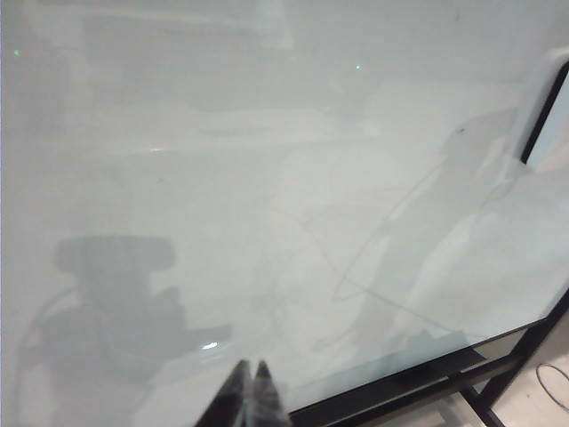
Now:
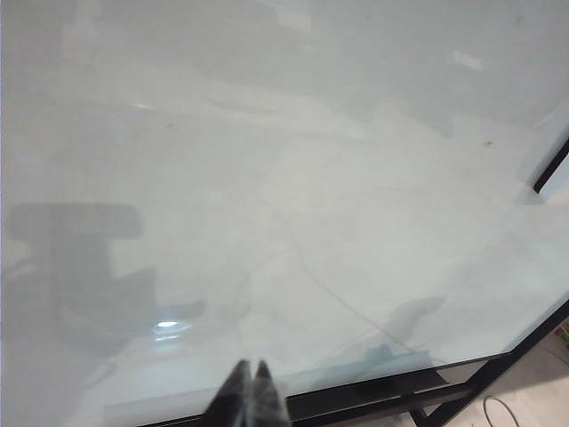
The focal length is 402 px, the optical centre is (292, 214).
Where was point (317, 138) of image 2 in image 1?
[296, 162]
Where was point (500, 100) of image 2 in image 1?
[462, 91]
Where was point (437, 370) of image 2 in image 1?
[474, 348]
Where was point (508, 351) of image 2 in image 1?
[544, 317]
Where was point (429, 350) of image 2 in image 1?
[461, 330]
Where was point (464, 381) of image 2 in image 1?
[508, 353]
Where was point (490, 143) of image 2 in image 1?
[463, 130]
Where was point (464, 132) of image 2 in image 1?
[434, 126]
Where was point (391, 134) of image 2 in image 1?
[365, 144]
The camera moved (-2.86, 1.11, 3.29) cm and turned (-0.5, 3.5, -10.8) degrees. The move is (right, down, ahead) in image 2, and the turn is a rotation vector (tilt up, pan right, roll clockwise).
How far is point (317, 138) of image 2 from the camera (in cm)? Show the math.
Match in image 1: (296, 162)
Lens distortion: small
Without the rotation = (296, 162) rotated by (0.5, -3.5, 10.8) degrees = (282, 158)
Disparity in x = 282 - 317 = -35 px
Pixels from centre = 282 - 292 = -10 px
Depth = (focal length * move right - pixels from centre * move ahead) / disparity = (402 * (-2.86) - (-10) * 3.29) / (-35) = (-1149.72 - (-32.9)) / (-35) = -1116.82 / (-35) = 31.9 cm
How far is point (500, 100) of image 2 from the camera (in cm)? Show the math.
Match in image 1: (462, 91)
Lens distortion: small
Without the rotation = (462, 91) rotated by (0.5, -3.5, 10.8) degrees = (454, 121)
Disparity in x = 454 - 500 = -46 px
Pixels from centre = 454 - 292 = 162 px
Depth = (focal length * move right - pixels from centre * move ahead) / disparity = (402 * (-2.86) - 162 * 3.29) / (-46) = (-1149.72 - 532.98) / (-46) = -1682.7 / (-46) = 36.6 cm
